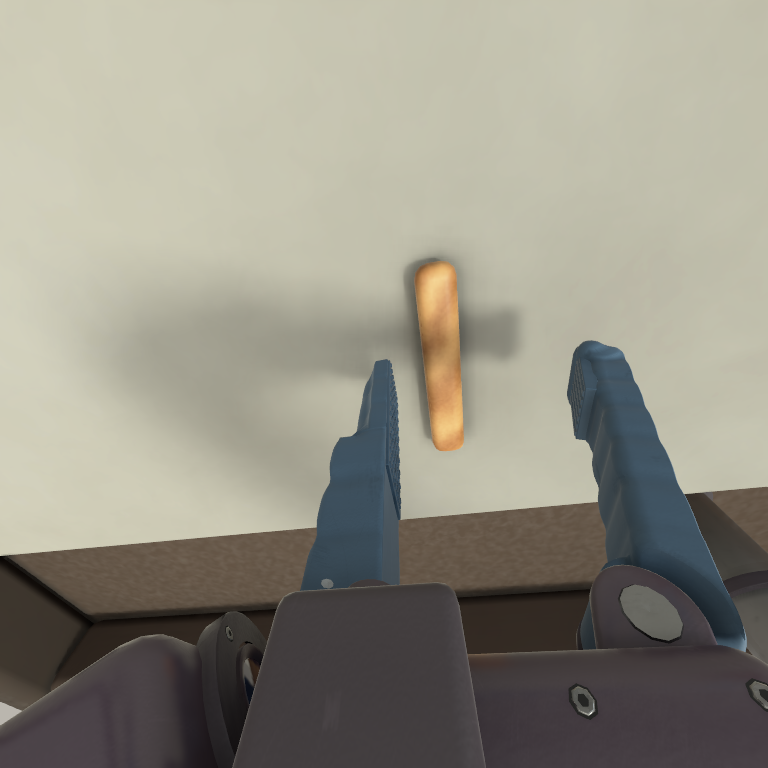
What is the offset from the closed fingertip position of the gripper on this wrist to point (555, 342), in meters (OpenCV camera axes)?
(0.116, -0.029, 0.020)

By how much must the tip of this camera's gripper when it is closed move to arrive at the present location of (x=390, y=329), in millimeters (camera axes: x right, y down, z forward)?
(-3, -38, 17)

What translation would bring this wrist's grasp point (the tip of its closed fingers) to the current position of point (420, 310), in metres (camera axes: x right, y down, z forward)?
(0.016, -0.046, -0.006)

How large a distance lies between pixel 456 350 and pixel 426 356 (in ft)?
0.067

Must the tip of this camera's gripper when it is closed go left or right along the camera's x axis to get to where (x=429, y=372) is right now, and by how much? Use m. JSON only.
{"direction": "right", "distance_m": 0.025}

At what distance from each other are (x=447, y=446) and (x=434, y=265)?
0.139m

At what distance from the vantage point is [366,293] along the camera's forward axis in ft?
0.683

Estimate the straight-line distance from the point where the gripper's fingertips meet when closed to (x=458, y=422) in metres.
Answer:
0.068

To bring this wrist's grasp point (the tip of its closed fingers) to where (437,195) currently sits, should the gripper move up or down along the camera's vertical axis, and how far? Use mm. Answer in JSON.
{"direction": "up", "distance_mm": 107}

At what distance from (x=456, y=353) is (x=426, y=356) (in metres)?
0.020

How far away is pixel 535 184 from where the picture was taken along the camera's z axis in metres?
0.175

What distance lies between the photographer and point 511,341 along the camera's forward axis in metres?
0.224

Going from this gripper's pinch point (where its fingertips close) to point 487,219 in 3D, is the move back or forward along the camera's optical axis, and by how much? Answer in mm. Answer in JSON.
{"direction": "back", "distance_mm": 19}

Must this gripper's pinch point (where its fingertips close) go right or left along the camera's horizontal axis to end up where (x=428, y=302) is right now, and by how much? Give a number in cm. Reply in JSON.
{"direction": "right", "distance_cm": 2.0}

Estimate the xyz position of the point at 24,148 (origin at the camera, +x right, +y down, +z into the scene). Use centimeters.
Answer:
(-19.8, -13.0, 17.1)

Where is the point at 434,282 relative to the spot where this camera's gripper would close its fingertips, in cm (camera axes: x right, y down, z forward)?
(2.3, -5.9, -1.9)

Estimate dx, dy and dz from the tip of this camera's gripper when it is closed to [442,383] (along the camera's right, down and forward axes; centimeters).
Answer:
(3.4, 0.1, 1.6)

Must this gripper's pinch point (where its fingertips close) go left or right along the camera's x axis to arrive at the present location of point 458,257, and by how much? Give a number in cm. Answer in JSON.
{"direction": "right", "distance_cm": 4.0}

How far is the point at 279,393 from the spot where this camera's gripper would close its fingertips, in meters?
0.103

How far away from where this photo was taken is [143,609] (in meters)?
2.142
